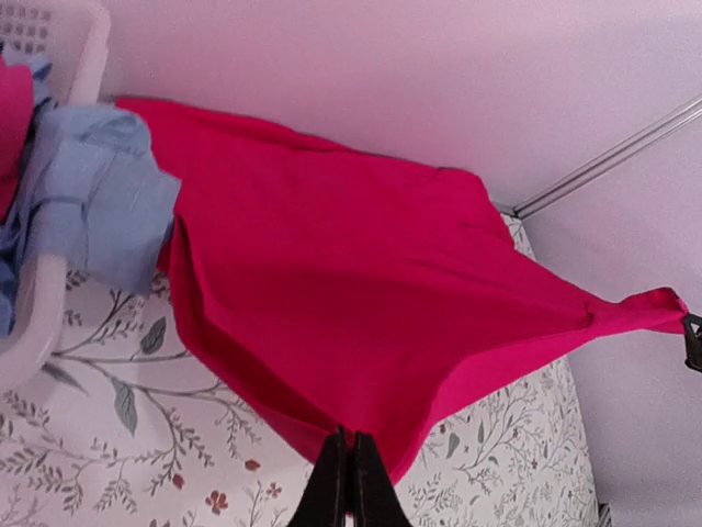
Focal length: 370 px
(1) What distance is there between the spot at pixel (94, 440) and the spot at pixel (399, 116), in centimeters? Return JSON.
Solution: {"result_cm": 44.6}
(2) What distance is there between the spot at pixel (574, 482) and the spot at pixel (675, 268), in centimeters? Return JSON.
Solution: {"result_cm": 45.7}
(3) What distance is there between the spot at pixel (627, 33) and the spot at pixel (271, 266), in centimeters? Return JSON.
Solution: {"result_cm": 51.8}
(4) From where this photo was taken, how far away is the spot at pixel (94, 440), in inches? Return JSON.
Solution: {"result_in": 7.1}
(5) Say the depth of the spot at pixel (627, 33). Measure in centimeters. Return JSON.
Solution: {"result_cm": 32.5}
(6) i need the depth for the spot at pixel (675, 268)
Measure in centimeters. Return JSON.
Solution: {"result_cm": 54.7}
